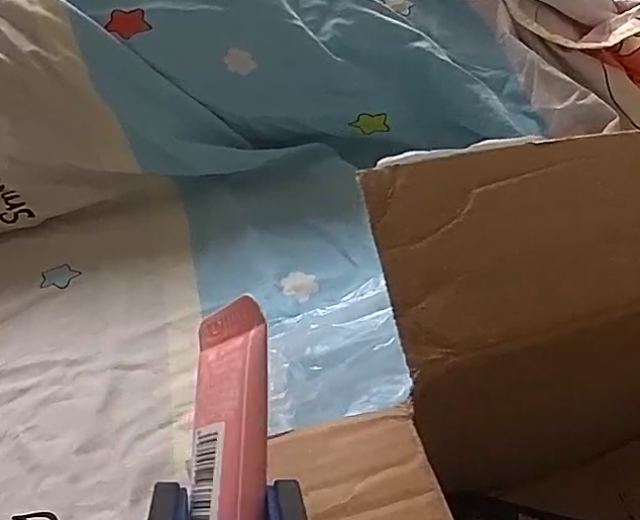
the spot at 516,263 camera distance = 0.24 meters
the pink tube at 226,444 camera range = 0.11 meters
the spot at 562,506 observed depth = 0.33 meters
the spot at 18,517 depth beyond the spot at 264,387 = 0.21 meters
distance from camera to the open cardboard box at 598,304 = 0.24 meters
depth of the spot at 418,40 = 0.50 meters
